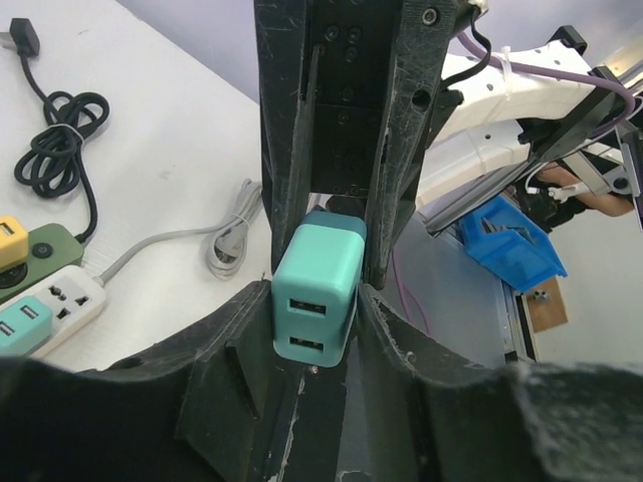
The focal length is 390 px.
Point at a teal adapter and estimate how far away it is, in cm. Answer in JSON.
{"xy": [317, 275], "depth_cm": 12.3}
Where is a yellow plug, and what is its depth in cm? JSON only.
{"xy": [14, 236], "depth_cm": 31.1}
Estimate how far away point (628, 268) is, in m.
1.269
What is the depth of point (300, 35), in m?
0.159
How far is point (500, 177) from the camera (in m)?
0.725
